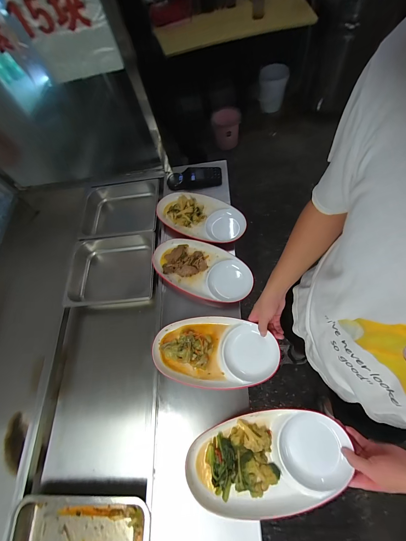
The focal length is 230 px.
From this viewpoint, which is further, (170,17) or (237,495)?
(170,17)

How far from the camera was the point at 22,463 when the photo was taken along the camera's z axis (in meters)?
0.634

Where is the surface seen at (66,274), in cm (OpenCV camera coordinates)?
(-71.2, 2.1, 121.5)

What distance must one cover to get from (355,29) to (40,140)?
76.15 inches

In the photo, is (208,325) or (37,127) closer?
(208,325)

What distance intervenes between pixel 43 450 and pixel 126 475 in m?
0.249

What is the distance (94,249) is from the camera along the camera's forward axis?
35.64 inches

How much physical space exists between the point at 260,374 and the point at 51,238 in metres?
1.141

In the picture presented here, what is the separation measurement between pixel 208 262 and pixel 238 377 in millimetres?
357

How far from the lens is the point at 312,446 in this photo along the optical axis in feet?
1.767

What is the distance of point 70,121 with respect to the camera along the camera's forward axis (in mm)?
1293

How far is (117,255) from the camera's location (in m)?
0.911

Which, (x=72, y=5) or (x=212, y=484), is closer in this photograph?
(x=212, y=484)

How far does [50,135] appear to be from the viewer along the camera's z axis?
1320 millimetres

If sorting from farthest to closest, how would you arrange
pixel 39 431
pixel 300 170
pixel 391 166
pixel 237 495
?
pixel 300 170, pixel 39 431, pixel 237 495, pixel 391 166

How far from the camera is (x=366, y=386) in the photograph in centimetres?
37.6

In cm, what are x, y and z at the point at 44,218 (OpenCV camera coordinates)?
(-75.8, -24.9, 111.3)

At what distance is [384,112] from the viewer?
225mm

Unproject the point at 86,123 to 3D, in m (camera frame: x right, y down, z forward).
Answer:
(-0.634, -0.795, 1.265)

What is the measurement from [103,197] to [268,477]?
1.079m

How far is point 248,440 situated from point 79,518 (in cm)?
48.4

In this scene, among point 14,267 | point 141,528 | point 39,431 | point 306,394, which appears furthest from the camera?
point 306,394

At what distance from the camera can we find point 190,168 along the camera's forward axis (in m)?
0.923
